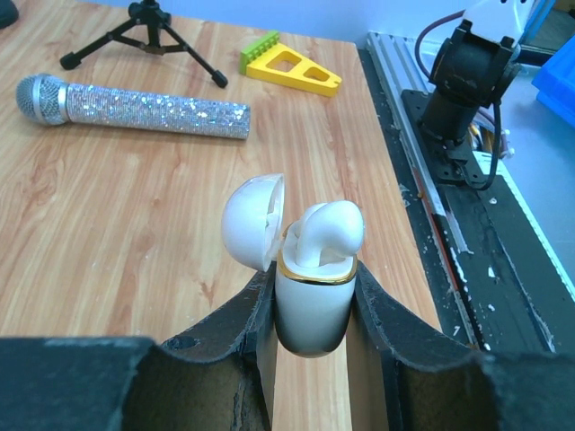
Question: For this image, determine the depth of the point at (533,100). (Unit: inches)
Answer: 25.5

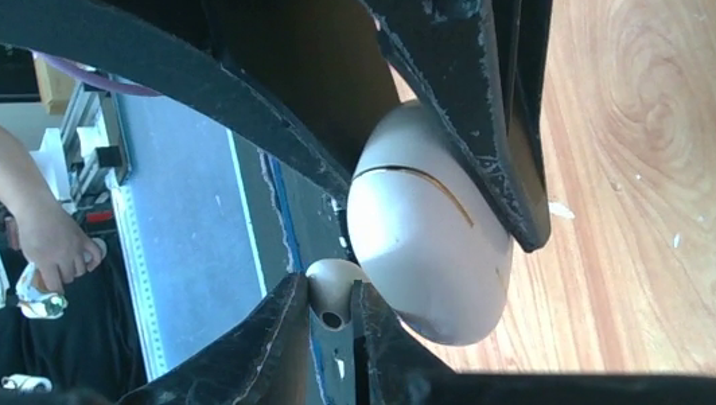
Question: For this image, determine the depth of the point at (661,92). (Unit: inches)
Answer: 7.5

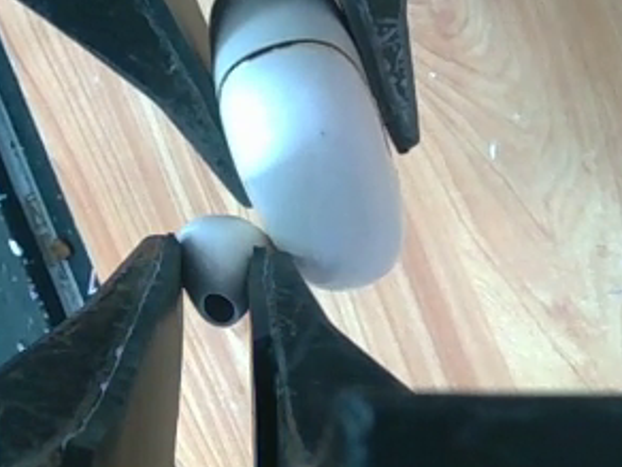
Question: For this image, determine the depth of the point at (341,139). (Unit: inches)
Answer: 5.1

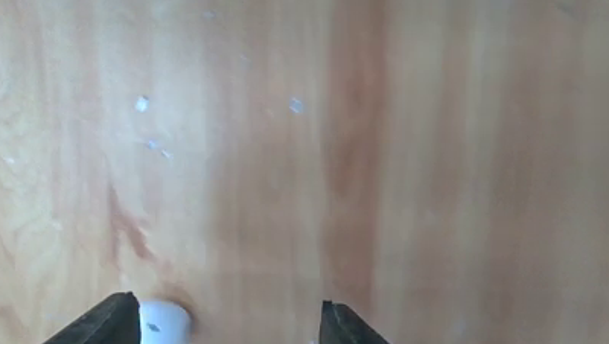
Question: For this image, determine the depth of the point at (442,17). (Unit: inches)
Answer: 6.2

